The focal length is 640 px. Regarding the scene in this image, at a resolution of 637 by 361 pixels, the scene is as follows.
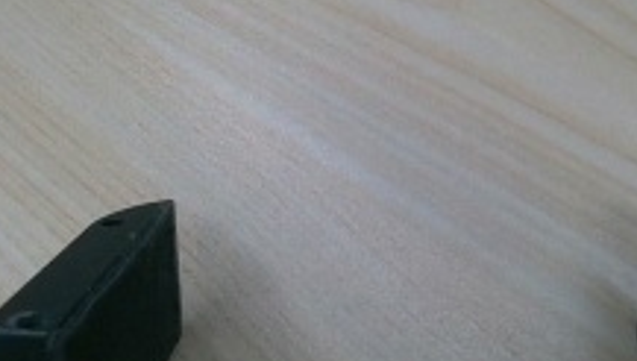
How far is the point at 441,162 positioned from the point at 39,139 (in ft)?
0.253

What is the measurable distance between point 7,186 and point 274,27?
0.061m

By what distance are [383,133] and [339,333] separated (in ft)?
0.132

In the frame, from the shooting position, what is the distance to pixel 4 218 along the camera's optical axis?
11.7cm

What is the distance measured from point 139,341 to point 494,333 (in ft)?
0.187

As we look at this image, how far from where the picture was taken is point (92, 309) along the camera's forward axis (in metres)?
0.065

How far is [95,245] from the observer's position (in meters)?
0.075

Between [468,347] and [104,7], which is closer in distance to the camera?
[468,347]

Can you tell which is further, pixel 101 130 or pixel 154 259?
pixel 101 130

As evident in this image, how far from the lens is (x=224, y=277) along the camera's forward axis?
11.0 centimetres

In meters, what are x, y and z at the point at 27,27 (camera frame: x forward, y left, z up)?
(0.140, 0.062, 0.033)

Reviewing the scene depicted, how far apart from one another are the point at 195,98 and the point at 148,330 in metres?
0.061

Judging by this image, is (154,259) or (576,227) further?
(576,227)

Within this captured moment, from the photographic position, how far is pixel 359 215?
0.114 meters

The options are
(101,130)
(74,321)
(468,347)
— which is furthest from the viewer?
(101,130)

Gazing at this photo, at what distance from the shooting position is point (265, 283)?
10.9 centimetres

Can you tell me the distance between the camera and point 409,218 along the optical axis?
0.114 meters

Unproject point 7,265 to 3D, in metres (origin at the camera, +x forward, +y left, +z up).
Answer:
(0.112, 0.054, -0.015)

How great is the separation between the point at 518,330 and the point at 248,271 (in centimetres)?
4.6

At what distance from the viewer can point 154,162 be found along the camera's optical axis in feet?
0.399

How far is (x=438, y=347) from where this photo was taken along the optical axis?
102 mm

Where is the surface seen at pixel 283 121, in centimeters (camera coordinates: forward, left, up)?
(12.5, 0.7, 1.1)

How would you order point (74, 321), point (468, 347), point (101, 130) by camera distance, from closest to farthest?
1. point (74, 321)
2. point (468, 347)
3. point (101, 130)
